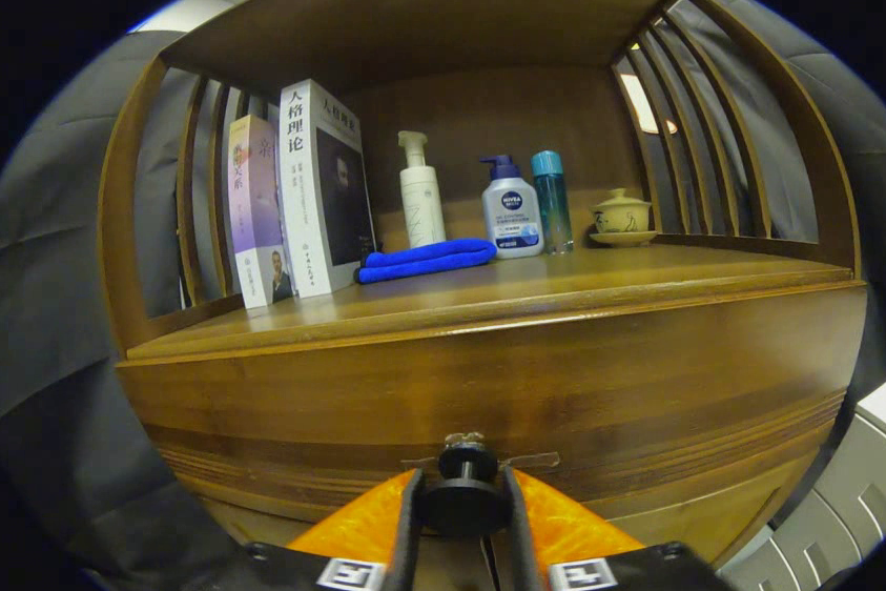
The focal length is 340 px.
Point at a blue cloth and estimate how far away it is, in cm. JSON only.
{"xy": [436, 262], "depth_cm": 30.8}
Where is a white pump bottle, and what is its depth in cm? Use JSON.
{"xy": [423, 209], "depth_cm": 35.0}
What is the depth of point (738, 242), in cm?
24.1
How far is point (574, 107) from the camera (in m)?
0.379
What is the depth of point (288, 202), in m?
0.260
